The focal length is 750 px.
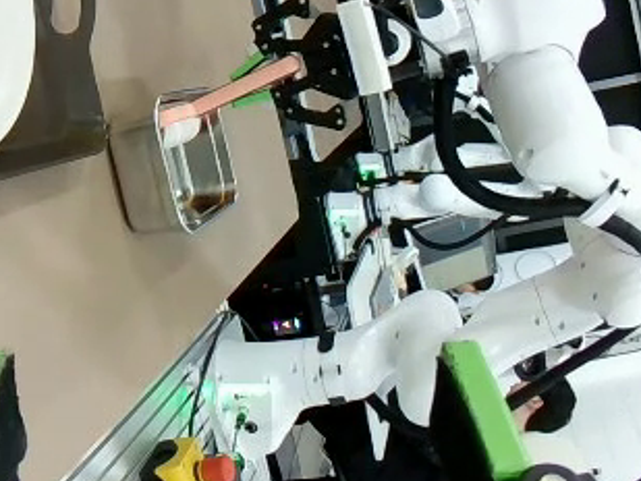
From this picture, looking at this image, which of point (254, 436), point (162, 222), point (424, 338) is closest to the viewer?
point (162, 222)

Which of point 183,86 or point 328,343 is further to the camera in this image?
point 328,343

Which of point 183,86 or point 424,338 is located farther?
point 424,338

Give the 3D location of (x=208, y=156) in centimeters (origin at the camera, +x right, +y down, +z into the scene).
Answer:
(-11.8, -8.8, 78.9)

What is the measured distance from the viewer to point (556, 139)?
0.646 metres

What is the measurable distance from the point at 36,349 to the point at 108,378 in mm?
102

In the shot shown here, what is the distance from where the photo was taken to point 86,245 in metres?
0.576

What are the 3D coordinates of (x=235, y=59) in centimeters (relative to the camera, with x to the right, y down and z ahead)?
(-12.1, -26.2, 106.3)

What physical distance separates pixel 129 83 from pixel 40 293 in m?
0.273

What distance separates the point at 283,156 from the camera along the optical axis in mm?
1245

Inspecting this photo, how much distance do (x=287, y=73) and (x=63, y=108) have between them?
0.215 m

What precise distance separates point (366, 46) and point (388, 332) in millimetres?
622

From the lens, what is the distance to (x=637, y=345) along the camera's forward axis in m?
4.814

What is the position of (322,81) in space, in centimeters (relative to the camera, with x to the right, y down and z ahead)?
(0.3, -14.3, 67.4)

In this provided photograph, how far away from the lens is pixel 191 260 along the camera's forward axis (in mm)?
790

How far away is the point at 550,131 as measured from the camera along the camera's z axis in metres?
0.646

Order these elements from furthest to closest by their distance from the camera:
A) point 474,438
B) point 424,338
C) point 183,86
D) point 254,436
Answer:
point 254,436 → point 424,338 → point 183,86 → point 474,438

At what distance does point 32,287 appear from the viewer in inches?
19.44

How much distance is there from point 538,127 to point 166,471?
58.7 centimetres

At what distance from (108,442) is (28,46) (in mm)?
518

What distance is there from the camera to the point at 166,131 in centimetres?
66.3

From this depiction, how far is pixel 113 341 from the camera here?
594 mm
